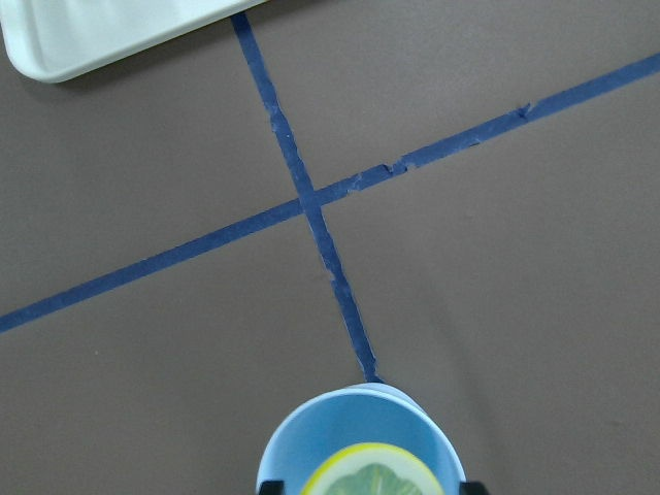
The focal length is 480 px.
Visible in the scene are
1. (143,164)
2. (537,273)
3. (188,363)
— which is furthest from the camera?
(143,164)

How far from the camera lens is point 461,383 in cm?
25.0

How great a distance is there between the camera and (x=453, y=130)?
268mm

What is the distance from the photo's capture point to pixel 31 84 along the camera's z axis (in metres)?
0.313

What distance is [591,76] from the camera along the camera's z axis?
10.24 inches

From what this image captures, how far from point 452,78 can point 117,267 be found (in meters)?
0.226

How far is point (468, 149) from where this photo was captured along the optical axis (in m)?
0.265

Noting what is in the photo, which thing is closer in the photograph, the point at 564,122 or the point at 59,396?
the point at 564,122

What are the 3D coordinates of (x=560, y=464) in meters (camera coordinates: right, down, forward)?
(0.115, 0.110, 0.239)

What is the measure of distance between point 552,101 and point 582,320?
4.68 inches

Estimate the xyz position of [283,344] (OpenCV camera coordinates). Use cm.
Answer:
(-2.7, 5.5, 26.6)

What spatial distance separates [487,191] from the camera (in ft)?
0.855

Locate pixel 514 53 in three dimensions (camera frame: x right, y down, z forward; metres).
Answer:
(0.103, -0.109, 0.268)

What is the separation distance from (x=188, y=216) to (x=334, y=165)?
3.64 inches

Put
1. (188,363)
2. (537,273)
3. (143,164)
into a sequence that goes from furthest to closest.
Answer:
(143,164) > (188,363) > (537,273)

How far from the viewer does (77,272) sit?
291 mm

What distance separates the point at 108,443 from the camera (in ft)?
0.901

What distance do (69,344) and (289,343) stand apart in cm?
13.5

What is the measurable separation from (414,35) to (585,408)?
0.224 m

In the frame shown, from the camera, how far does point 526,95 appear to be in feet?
0.867

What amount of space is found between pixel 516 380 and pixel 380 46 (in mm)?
201

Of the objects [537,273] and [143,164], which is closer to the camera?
[537,273]
